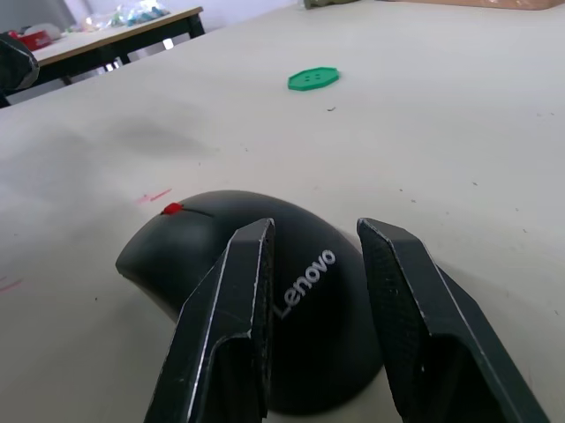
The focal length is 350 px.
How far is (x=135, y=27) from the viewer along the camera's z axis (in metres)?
1.04

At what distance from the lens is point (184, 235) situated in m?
0.12

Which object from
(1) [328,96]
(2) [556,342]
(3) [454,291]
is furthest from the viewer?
(1) [328,96]

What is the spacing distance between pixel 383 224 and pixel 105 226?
0.481 feet

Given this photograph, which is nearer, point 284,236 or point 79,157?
point 284,236

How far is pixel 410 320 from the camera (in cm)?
6.4

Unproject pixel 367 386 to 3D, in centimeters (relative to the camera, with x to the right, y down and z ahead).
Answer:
(2.2, 4.5, 8.7)

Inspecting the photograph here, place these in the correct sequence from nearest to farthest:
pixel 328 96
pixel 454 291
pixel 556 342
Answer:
pixel 454 291, pixel 556 342, pixel 328 96

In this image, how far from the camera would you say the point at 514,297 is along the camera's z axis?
96mm

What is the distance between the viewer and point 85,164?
0.25m

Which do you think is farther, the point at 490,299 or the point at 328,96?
the point at 328,96

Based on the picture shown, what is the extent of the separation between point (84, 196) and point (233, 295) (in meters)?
0.19

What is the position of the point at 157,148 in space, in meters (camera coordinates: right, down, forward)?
(-0.087, -0.043, 0.245)

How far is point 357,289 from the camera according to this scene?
3.85 inches

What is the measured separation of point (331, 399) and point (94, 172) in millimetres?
221

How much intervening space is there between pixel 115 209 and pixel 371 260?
15.2 cm

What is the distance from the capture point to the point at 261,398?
0.07 m

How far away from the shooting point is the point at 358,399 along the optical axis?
8.6 centimetres

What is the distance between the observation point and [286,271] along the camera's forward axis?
0.09 meters

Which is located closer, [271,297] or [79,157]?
[271,297]

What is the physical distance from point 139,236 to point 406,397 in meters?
0.10

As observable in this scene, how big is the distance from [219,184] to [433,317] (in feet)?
0.47

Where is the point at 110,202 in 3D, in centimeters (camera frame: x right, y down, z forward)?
(-9.8, -0.4, 19.8)
